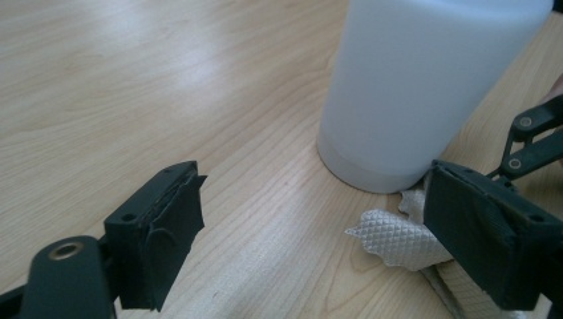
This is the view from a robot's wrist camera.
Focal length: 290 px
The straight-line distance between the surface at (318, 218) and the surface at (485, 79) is 0.11 metres.
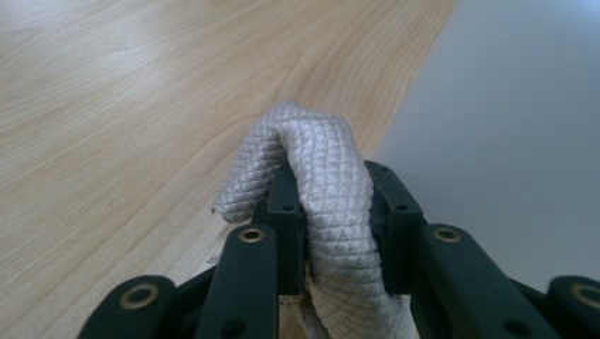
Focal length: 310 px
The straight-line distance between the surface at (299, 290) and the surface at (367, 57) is 0.21 metres.
